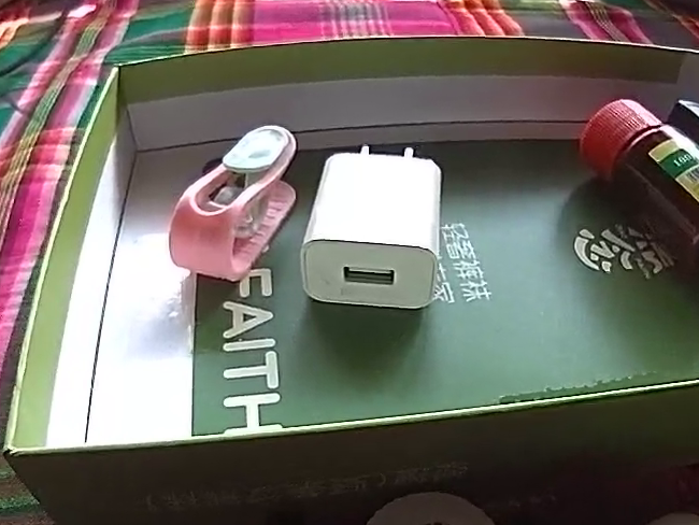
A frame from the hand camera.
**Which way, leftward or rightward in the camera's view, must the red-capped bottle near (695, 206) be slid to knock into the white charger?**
leftward

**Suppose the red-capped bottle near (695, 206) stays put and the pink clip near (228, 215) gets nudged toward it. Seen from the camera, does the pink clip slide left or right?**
right

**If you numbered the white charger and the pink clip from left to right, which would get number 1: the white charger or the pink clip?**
the pink clip

